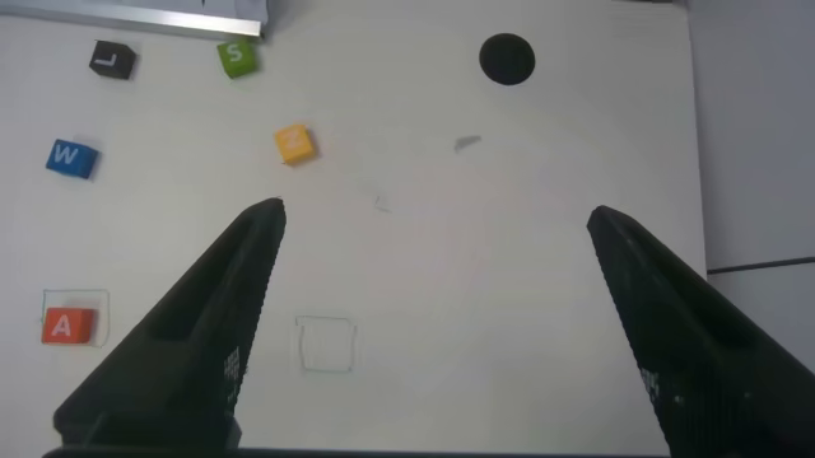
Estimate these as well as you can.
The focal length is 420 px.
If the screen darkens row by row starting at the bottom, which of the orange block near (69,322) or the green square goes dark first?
the orange block

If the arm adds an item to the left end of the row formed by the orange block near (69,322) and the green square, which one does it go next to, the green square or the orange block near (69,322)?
the orange block

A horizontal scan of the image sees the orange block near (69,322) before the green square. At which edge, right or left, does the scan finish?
right

